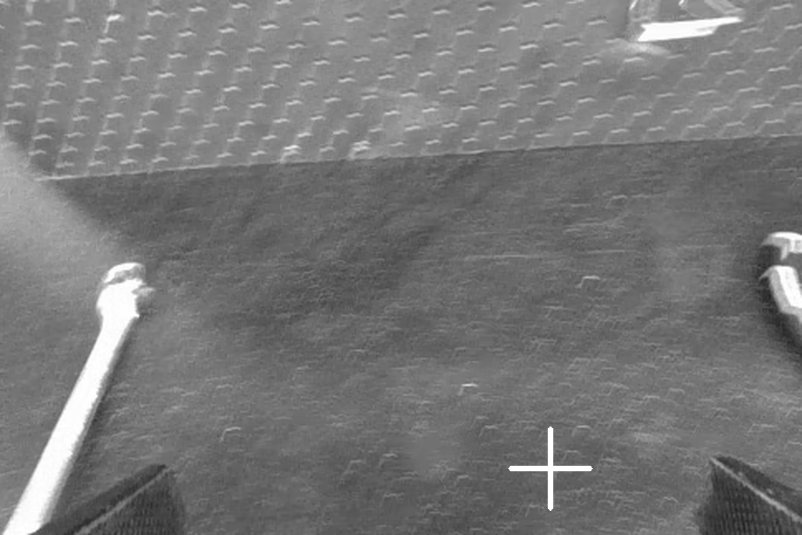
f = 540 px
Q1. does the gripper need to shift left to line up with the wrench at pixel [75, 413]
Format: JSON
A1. {"answer": true}

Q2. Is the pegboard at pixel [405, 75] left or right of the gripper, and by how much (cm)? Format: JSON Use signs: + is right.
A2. {"right_cm": -3}

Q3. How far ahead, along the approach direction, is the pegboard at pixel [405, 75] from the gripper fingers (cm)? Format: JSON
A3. {"answer_cm": 30}

